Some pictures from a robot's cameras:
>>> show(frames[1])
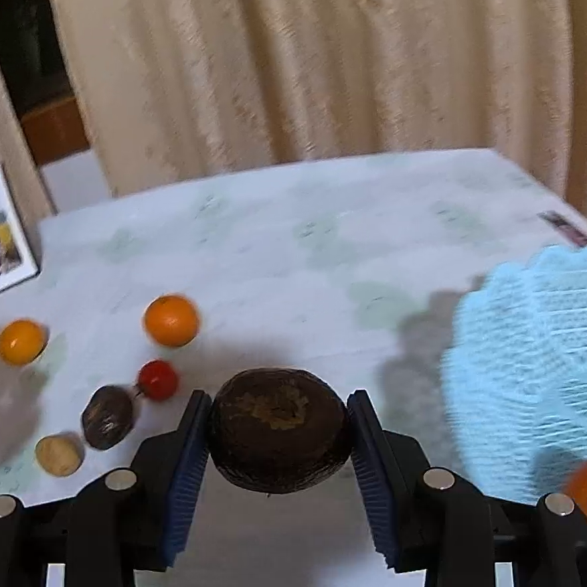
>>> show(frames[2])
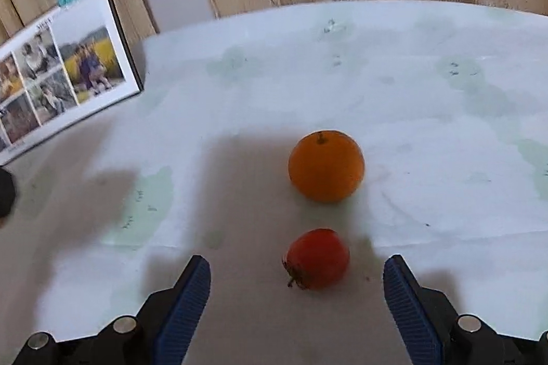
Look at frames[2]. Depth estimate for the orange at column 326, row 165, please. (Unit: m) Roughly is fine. 0.15
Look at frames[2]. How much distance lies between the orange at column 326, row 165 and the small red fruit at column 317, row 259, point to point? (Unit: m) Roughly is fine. 0.05
